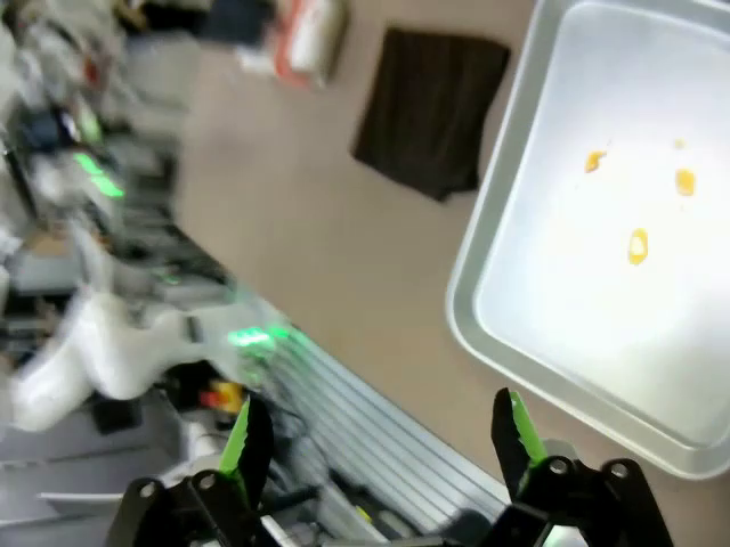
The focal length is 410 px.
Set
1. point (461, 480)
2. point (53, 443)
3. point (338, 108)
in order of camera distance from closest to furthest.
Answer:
point (338, 108), point (461, 480), point (53, 443)

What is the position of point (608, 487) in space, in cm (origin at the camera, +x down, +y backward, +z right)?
(4.7, -7.6, 5.6)

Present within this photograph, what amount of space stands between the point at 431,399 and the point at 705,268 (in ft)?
0.983

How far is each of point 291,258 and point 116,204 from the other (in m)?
1.835

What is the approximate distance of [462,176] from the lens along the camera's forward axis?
0.380 m

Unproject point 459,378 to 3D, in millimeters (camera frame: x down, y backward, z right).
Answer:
(99, -405, 95)

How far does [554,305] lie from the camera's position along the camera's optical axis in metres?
0.329

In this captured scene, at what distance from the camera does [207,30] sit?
45.9cm

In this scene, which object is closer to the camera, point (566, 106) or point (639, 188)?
point (639, 188)

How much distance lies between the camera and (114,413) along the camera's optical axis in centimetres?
250.7

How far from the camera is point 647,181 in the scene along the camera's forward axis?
0.267 m

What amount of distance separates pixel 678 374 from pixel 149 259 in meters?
2.405

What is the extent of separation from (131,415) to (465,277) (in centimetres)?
305.7

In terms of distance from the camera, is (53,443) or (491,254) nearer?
(491,254)

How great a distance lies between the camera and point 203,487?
0.301 ft

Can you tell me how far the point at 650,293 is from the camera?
271mm

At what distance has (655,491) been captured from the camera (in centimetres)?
25.7

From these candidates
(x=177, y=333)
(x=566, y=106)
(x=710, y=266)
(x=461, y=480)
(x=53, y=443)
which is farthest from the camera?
(x=53, y=443)

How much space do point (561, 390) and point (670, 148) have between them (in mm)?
215

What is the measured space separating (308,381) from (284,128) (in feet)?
1.550

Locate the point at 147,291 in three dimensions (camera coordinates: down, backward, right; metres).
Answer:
(0.058, -2.210, -1.271)

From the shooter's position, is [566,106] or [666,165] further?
[566,106]

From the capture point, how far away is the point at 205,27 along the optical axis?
0.458m
